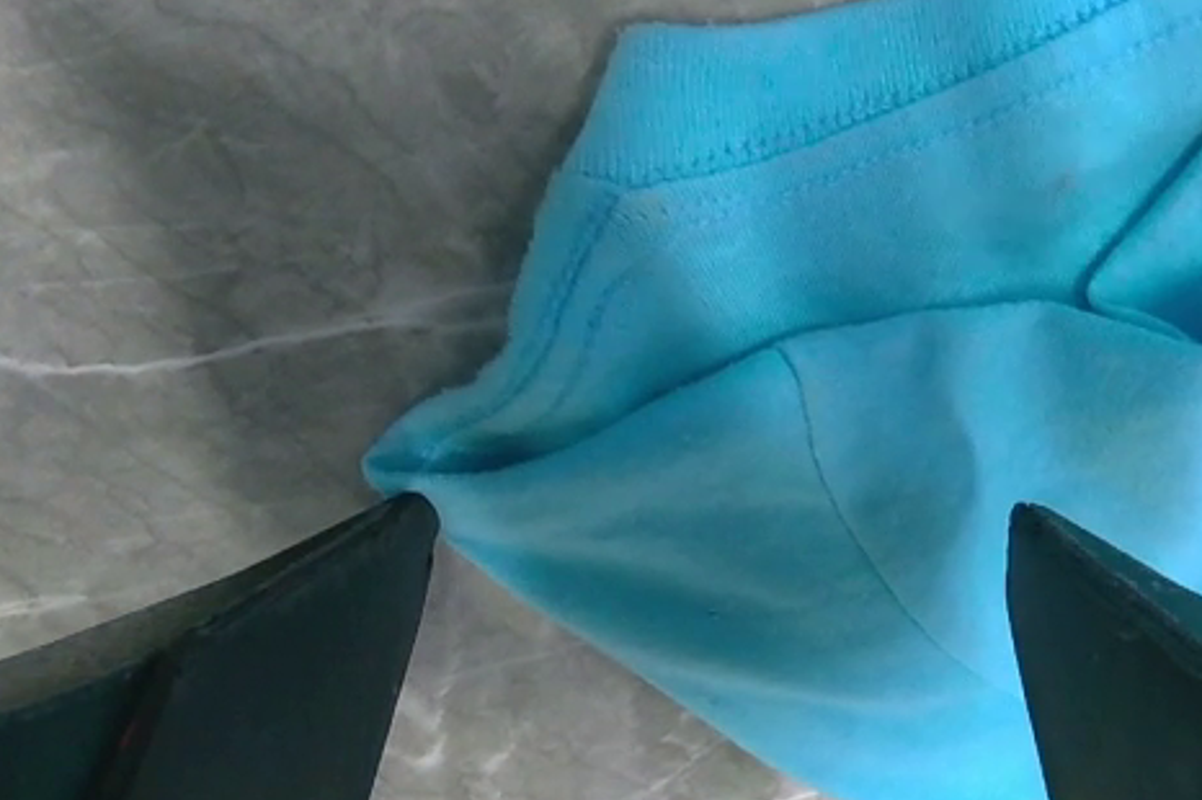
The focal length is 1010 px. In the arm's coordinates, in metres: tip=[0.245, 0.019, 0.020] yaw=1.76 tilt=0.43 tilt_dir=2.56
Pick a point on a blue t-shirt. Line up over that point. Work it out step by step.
Blue t-shirt: at (1159, 225)
Where the gripper would land: (700, 493)
Gap right in the image ≈ 0.071 m
Gap up in the image ≈ 0.036 m
Image right, in the arm's axes = (cos(yaw), sin(yaw)) = (cos(1.76), sin(1.76)) = (-0.188, 0.982)
Image up, in the arm's axes = (-sin(yaw), cos(yaw)) = (-0.982, -0.188)
Move = gap right × image right + gap up × image up = 0.071 × (-0.188, 0.982) + 0.036 × (-0.982, -0.188) = (-0.049, 0.063) m
Target = tip + move = (0.245, 0.019) + (-0.049, 0.063) = (0.196, 0.082) m
Distance to move = √((-0.049)² + 0.063²) = 0.080 m
Lined up before moving (within 0.02 m)? 0.080 ≥ 0.02, so no
